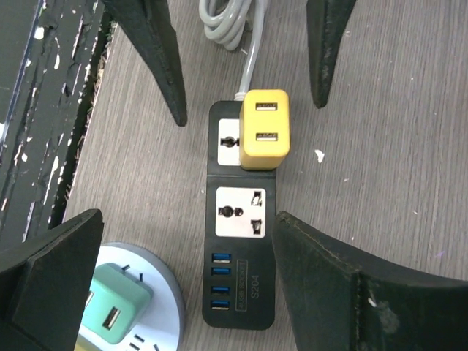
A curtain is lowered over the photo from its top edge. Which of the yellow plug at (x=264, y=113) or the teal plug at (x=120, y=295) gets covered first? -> The yellow plug.
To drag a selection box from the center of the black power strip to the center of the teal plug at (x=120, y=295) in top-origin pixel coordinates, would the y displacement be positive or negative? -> Positive.
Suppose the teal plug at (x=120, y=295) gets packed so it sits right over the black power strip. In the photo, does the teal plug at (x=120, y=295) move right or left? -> Right.
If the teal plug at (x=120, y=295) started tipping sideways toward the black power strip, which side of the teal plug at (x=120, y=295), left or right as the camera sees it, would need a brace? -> Right.
